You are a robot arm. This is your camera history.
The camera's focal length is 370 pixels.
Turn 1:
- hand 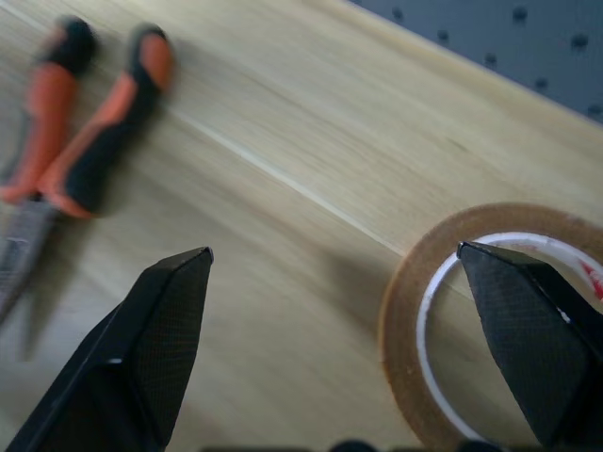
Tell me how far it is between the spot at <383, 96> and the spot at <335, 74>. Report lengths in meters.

0.025

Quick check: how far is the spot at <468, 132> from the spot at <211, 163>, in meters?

0.116

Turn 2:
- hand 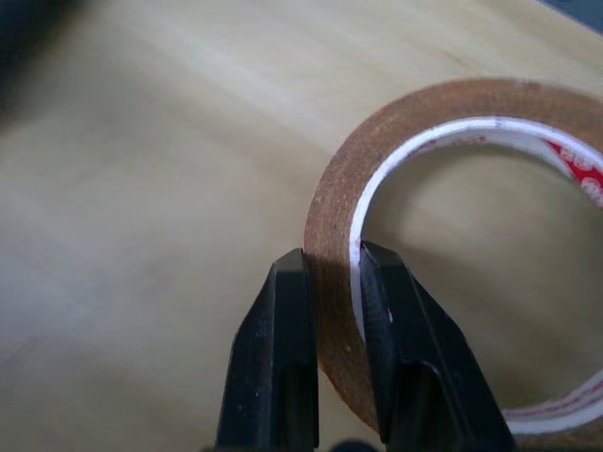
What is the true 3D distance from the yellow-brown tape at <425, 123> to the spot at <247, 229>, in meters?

0.061

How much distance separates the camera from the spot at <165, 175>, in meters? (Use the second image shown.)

0.121

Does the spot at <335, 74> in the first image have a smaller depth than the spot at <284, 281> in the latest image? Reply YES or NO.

NO.

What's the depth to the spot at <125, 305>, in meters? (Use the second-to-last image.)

0.070

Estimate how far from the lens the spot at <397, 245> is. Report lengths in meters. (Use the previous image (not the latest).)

0.152

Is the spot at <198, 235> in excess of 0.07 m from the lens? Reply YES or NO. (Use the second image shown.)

YES.

